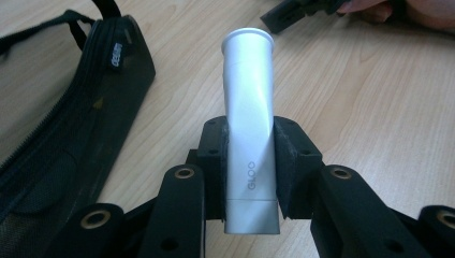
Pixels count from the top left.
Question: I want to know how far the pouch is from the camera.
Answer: roughly 111 millimetres

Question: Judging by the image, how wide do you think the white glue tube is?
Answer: roughly 19 millimetres

